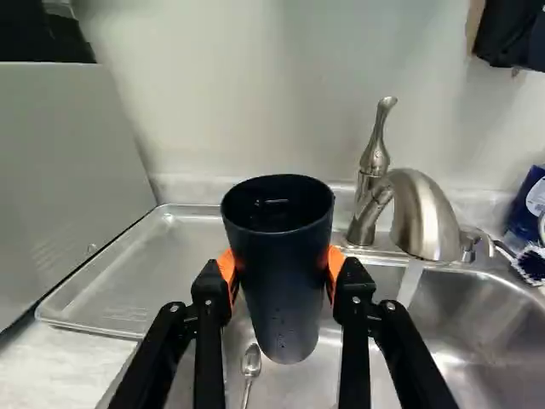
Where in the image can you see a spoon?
(250,361)

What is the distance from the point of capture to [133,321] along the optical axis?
286 mm

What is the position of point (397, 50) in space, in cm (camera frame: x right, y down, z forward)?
(19.9, -27.7, 34.0)

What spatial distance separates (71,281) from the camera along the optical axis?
1.032ft

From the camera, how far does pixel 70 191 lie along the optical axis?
314mm

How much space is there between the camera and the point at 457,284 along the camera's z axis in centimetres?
36.8

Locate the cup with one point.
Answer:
(281, 285)

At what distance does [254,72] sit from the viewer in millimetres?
384

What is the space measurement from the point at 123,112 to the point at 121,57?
0.389ft

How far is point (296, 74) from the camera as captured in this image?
1.238 feet

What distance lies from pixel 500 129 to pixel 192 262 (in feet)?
2.119

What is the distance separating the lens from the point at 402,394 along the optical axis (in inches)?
3.70

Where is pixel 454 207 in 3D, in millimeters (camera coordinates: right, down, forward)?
(380, -12, 439)

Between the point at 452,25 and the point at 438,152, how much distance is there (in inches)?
8.22

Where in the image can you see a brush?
[532,263]

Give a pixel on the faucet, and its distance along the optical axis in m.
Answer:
[423, 217], 0.164 m

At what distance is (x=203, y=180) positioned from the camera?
1.650ft

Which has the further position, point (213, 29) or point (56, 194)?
point (213, 29)

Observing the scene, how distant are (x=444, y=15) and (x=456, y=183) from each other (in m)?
0.305

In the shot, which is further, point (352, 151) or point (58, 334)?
point (352, 151)
